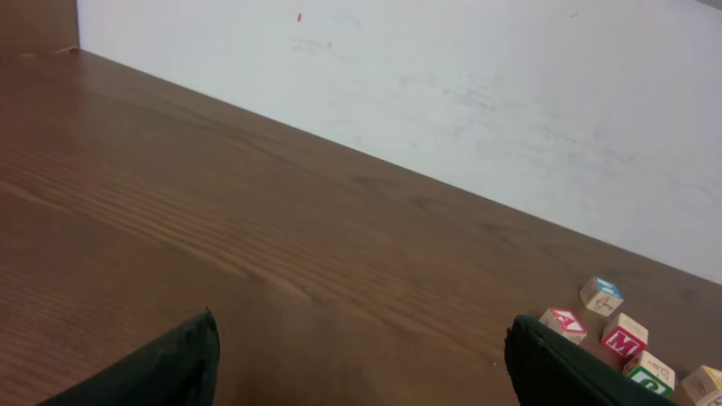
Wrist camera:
Question: Left or right: where is the small alphabet block near (557, 319) relative to the jaws?
Answer: right

Question: How far is it, along the gripper's heading, from the fingertips to the small alphabet block near (557, 319)? Measure in mm. Digits only.
Answer: 199

